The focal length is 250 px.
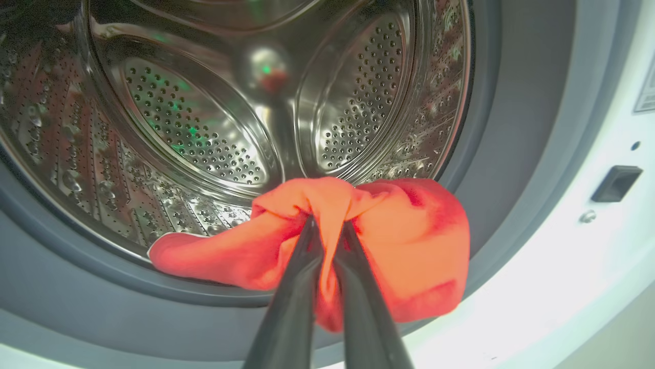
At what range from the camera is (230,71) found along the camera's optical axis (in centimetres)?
38.7

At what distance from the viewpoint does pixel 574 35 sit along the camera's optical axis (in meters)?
0.08

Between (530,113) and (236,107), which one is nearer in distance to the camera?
(530,113)

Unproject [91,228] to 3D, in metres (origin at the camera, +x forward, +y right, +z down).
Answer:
(0.189, -0.189, 0.024)

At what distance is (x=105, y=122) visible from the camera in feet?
1.13

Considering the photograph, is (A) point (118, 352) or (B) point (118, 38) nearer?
(A) point (118, 352)

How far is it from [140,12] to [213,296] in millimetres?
398

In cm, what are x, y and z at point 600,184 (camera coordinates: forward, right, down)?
(13.0, 14.9, -0.8)

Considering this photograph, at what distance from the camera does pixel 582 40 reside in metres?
0.08

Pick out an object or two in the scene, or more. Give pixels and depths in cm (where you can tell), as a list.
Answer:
- grey rubber ring (512, 128)
- red garment (399, 245)
- steel perforated drum (204, 128): 42.9 cm

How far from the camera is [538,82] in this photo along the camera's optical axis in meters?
0.10

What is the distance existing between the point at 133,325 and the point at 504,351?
0.28 m

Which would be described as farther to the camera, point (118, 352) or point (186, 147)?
point (186, 147)

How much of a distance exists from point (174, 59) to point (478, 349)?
52.1 cm

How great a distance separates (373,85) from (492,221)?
31.9 cm

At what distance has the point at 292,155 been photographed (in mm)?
475

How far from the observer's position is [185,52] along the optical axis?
0.36 meters

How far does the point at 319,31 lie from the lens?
1.144ft
